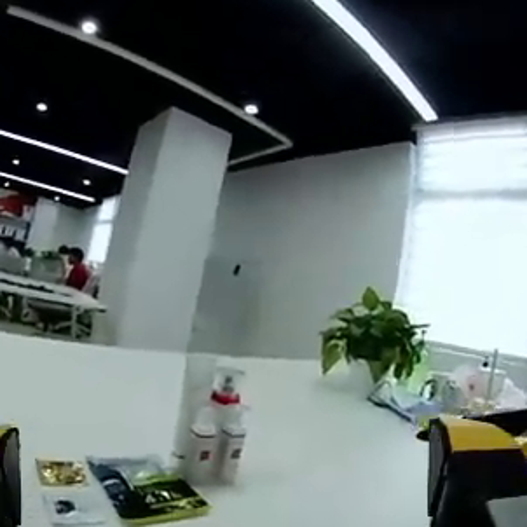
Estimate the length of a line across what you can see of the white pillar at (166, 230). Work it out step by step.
Actual size ≈ 93.1 cm
Opposite edges: (112, 219), (209, 240)
Apparent size = √((209 - 112)² + (240 - 219)²) = 99 px
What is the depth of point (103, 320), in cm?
310.8
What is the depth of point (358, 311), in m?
1.39
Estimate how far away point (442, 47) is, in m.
1.92
